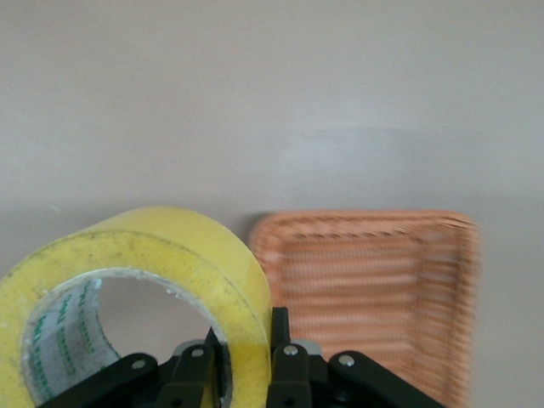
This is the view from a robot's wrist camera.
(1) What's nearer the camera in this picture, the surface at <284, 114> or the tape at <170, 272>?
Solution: The tape at <170, 272>.
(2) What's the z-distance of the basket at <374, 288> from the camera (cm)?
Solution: 39.9 cm.
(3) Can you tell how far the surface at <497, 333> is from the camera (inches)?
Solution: 16.9 in.
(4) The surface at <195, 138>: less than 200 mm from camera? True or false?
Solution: False.
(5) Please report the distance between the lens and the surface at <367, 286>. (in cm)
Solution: 39.8 cm.
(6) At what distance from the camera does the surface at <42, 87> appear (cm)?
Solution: 33.7 cm.
